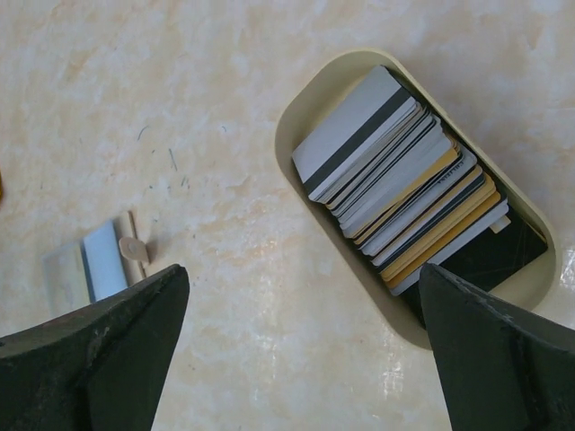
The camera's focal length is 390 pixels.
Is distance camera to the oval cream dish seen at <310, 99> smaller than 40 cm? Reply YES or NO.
YES.
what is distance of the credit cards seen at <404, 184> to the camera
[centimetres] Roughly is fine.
Depth: 23 cm.
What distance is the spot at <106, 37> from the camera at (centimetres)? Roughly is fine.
It's roughly 44 cm from the lens.
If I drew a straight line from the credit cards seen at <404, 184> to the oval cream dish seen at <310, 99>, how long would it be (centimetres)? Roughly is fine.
Just about 9 cm.
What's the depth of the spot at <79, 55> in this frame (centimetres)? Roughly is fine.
It's 47 cm away.
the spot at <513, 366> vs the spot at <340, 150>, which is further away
The spot at <340, 150> is the farther one.
